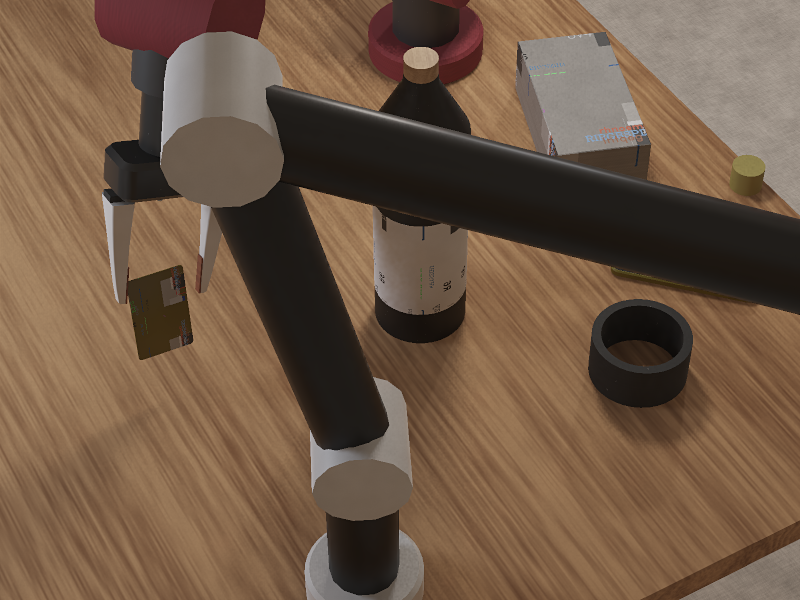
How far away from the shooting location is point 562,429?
1.63 metres

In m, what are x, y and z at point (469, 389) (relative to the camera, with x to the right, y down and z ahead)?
(0.065, 0.083, 1.662)

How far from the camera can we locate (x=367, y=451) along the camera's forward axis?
1.32 metres

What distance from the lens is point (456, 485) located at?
158.5 centimetres

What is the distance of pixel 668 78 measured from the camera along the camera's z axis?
10.699 feet

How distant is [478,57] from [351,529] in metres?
0.74

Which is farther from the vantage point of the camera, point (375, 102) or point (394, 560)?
point (375, 102)

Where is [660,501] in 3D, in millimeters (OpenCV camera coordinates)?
(230, 178, 1571)

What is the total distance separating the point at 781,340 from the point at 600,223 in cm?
65.7

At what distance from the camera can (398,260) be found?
5.343ft

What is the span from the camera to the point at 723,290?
1115 mm

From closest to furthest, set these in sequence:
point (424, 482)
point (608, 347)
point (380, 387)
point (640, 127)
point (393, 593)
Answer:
point (380, 387) < point (393, 593) < point (424, 482) < point (608, 347) < point (640, 127)

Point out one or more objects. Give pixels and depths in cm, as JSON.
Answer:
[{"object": "card", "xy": [160, 312], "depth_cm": 161.3}]

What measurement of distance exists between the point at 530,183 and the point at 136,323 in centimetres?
60.7

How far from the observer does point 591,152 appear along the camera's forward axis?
1794mm

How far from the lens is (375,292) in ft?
5.58

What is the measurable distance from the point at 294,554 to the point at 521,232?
0.53 m

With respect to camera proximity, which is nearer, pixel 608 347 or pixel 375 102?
pixel 608 347
